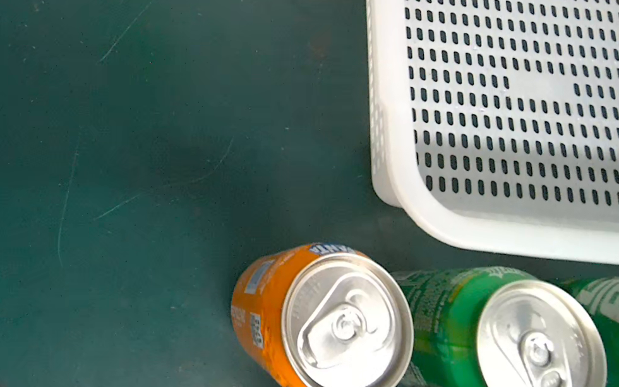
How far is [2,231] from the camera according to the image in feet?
0.786

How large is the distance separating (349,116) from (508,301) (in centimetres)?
16.3

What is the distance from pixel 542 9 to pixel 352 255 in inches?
12.13

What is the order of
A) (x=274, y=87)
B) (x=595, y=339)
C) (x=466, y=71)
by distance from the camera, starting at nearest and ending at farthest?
(x=595, y=339)
(x=274, y=87)
(x=466, y=71)

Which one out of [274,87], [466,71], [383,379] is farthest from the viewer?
[466,71]

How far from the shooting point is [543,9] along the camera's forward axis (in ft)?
1.282

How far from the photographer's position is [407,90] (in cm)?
22.4

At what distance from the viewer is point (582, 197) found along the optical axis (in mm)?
368

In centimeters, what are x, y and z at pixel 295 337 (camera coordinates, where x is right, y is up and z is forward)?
(-0.7, -5.2, 17.3)

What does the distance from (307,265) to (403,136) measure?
79 millimetres

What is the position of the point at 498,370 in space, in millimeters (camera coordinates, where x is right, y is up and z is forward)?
(72, -66, 199)

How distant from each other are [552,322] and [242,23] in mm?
251

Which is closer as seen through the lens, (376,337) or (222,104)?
(376,337)

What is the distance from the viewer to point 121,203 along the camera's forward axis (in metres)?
0.266

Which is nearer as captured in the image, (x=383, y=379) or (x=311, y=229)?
(x=383, y=379)

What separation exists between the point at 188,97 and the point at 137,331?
0.153 metres

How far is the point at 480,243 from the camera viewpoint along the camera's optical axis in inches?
8.59

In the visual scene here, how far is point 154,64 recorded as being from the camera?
0.290m

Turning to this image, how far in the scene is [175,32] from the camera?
11.81 inches

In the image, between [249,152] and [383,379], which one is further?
[249,152]

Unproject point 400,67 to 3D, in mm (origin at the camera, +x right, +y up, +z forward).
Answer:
(42, 59, 225)

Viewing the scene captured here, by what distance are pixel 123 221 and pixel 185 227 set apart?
42 mm

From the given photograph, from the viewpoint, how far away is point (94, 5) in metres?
0.285
